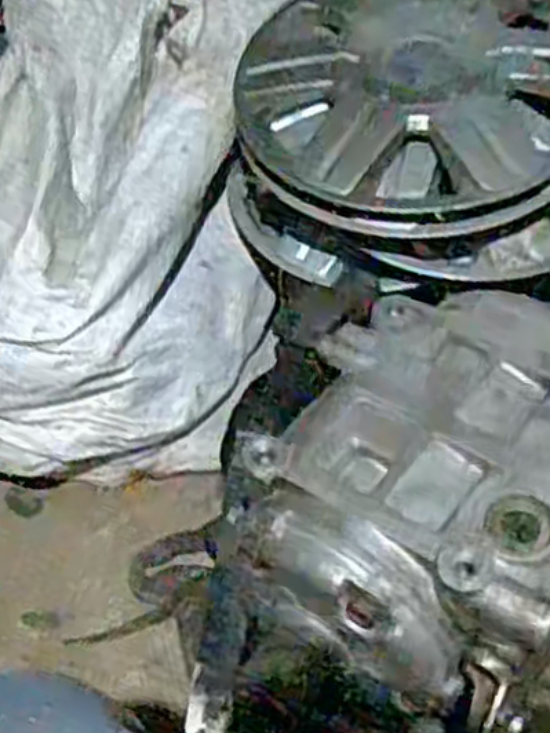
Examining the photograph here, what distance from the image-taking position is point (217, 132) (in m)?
0.991

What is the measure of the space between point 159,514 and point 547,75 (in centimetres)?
60.5

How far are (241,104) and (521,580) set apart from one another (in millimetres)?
654

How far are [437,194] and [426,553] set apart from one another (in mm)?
504

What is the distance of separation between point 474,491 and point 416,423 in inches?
1.78

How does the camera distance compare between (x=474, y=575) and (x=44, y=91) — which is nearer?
(x=474, y=575)

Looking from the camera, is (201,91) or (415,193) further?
(201,91)

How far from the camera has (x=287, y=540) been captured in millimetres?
447

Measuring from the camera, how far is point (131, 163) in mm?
978

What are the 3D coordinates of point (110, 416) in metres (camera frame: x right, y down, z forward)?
(-0.172, 0.053, 1.000)

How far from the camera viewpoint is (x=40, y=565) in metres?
1.119

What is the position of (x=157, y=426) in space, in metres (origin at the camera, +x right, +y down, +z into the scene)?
(-0.126, 0.065, 1.029)

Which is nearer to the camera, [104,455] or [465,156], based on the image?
[465,156]

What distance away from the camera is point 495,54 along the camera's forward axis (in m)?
0.912

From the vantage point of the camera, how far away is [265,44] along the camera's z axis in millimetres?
994

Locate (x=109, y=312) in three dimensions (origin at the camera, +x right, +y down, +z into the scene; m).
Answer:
(-0.163, -0.053, 0.947)

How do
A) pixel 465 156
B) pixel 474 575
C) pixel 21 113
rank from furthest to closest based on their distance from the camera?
1. pixel 21 113
2. pixel 465 156
3. pixel 474 575

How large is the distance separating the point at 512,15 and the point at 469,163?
0.181 metres

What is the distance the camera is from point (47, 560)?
1.119 m

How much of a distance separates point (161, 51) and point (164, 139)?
14.1 centimetres

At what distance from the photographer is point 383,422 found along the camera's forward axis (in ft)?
1.566

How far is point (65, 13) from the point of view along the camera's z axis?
1.003m

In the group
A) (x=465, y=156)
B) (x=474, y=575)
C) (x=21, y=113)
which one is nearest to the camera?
(x=474, y=575)
